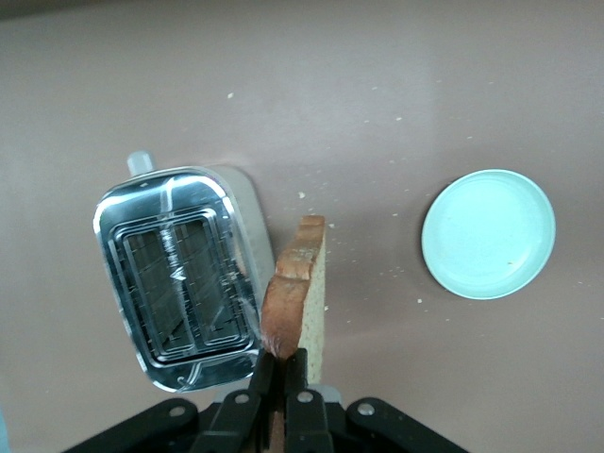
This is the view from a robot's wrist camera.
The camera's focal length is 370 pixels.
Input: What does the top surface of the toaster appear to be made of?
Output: Shiny metal
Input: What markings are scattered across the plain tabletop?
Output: Small pale specks
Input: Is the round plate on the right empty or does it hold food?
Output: Empty
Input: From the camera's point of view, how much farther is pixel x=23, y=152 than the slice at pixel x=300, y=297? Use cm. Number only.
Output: 38.9
